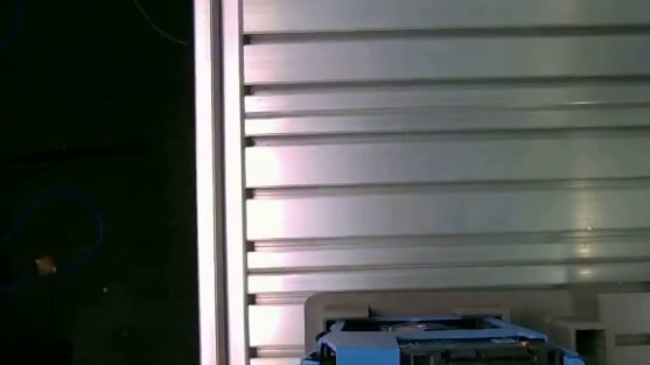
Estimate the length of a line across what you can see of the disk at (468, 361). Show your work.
Actual size ≈ 11.3 cm
Edge pixels: (300, 361), (582, 361)
Size in the image = 582 - 300 = 282 px
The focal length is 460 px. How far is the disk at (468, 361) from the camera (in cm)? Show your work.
Depth = focal length × actual size / size in the image = 460 × 11.3 / 282 = 18.4 cm
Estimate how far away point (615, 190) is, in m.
0.35
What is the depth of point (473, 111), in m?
0.35
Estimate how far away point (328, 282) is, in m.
0.35
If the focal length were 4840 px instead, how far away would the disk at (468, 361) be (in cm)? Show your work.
Depth = focal length × actual size / size in the image = 4840 × 11.3 / 282 = 193.9 cm
